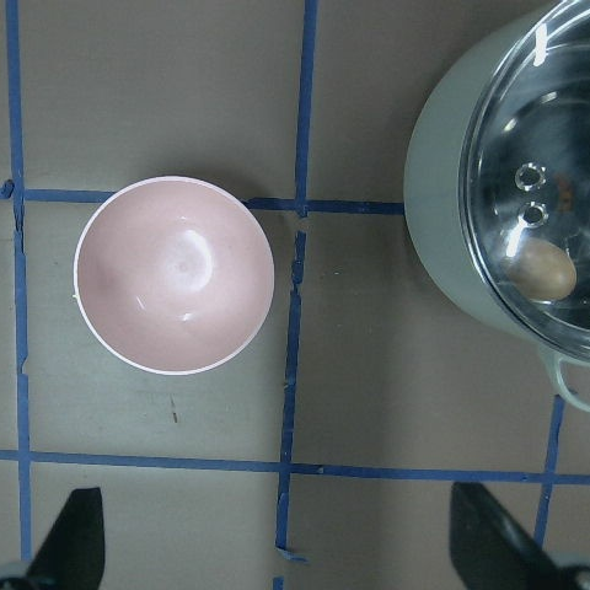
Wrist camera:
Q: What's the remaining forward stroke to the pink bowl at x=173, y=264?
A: 32.7 centimetres.
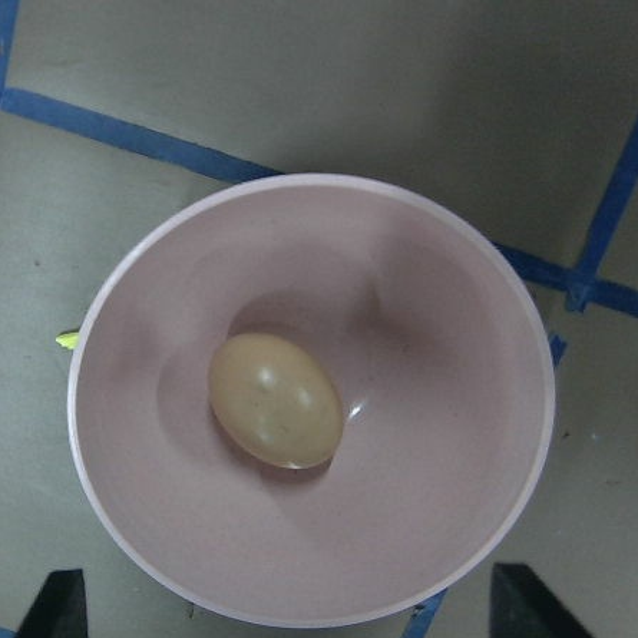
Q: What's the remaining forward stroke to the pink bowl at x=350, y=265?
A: 9.1 centimetres.
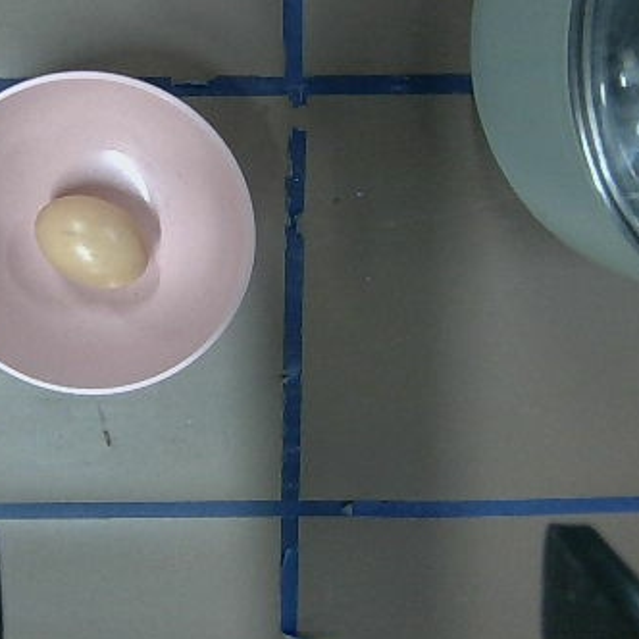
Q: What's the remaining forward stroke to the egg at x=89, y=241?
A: 27.2 centimetres.
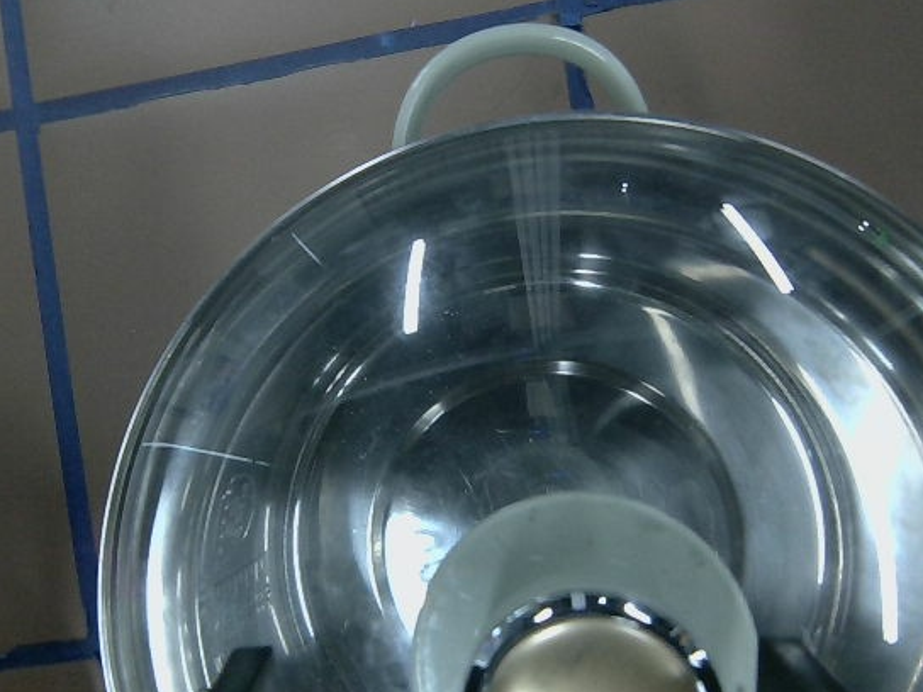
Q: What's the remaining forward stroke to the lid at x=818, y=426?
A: 7.4 centimetres.
